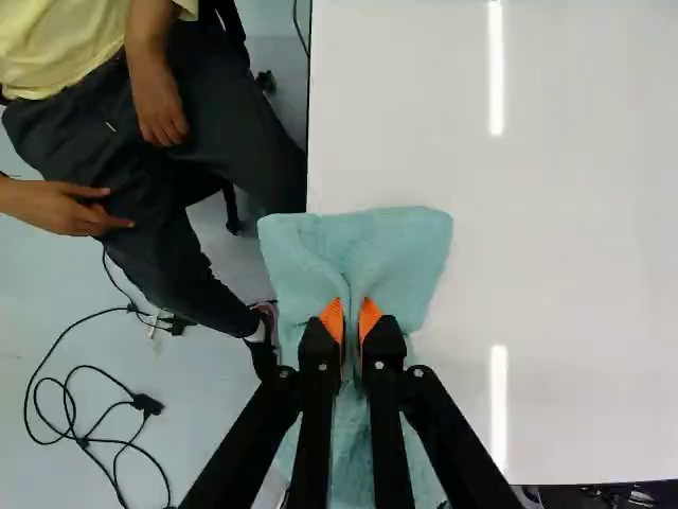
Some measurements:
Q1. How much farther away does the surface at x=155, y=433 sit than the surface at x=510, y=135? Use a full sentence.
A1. The depth gap between the surface at x=510, y=135 and the farther surface at x=155, y=433 is 31.4 inches.

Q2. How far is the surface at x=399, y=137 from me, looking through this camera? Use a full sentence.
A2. Relative to the camera, the surface at x=399, y=137 sits at a depth of 9.5 inches.

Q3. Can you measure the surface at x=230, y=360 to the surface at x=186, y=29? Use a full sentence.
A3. The surface at x=230, y=360 and the surface at x=186, y=29 sit about 40.1 inches from each other.

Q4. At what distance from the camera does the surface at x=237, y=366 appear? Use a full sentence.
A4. The surface at x=237, y=366 has a depth from the camera of 40.2 inches.

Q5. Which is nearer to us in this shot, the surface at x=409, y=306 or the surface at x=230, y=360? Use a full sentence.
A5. In this photo, of the surface at x=409, y=306 and the surface at x=230, y=360, the one closer to the camera is the surface at x=409, y=306.

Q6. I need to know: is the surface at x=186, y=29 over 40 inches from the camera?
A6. No.

